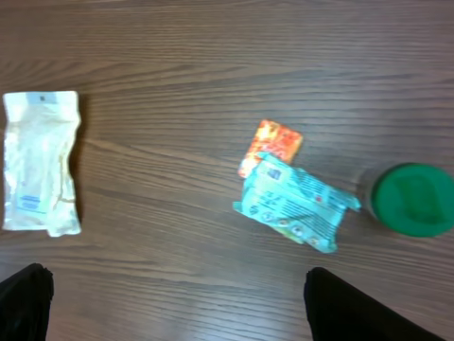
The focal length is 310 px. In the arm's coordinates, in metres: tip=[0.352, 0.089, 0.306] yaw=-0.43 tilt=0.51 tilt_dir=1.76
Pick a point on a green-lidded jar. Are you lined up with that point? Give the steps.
Green-lidded jar: pixel (412, 195)
Spot straight below the gripper: (258, 194)
Error right in the image ≈ 0.138 m
Error up in the image ≈ 0.008 m
Image right, in the arm's axes = (cos(yaw), sin(yaw)) = (cos(-0.43), sin(-0.43)) = (0.909, -0.417)
Image up, in the arm's axes = (-sin(yaw), cos(yaw)) = (0.417, 0.909)
Move = error right × image right + error up × image up = 0.138 × (0.909, -0.417) + 0.008 × (0.417, 0.909) = (0.129, -0.050) m
Goal = tip + move = (0.352, 0.089) + (0.129, -0.050) = (0.481, 0.039) m
Distance to move = √(0.129² + (-0.050)²) = 0.138 m
Lined up (within 0.02 m)? 0.138 ≥ 0.02, so no
